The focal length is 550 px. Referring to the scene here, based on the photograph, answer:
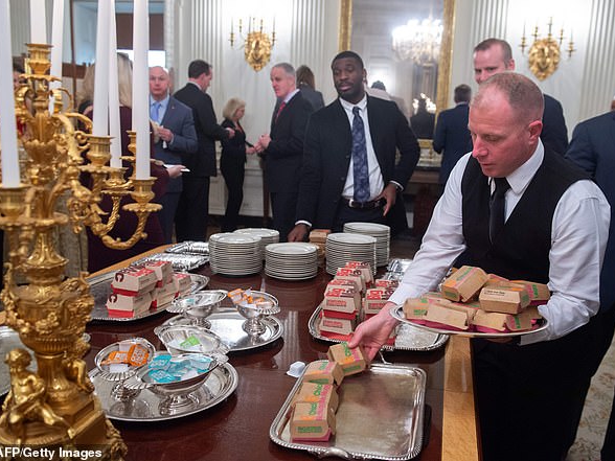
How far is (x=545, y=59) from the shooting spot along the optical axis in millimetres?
6120

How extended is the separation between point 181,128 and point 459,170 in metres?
2.84

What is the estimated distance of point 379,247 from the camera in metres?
2.34

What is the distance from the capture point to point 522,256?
157 cm

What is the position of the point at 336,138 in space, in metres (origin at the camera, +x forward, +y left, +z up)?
(3.06, -0.16, 0.51)

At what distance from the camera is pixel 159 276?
1644mm

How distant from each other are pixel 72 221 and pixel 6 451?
13.0 inches

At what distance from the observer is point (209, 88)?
6.90 m

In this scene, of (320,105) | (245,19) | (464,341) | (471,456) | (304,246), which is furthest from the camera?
(245,19)

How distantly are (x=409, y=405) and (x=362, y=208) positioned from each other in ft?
6.48

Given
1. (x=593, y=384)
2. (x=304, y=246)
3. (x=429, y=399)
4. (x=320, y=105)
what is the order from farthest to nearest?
1. (x=320, y=105)
2. (x=593, y=384)
3. (x=304, y=246)
4. (x=429, y=399)

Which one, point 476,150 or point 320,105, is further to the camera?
point 320,105

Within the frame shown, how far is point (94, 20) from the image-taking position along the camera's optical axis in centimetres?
763

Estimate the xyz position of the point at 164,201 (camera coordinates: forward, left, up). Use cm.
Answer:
(403, 104, 21)

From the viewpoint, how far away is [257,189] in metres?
7.05

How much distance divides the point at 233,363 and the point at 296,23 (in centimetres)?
602

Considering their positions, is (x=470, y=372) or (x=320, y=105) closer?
(x=470, y=372)

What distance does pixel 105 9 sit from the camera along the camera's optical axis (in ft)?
2.64

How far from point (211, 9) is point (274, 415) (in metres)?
6.54

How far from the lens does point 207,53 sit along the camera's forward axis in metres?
6.87

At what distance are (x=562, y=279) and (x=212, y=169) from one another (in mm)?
3887

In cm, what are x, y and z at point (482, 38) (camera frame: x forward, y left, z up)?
(627, -199, 218)

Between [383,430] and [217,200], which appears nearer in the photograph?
[383,430]
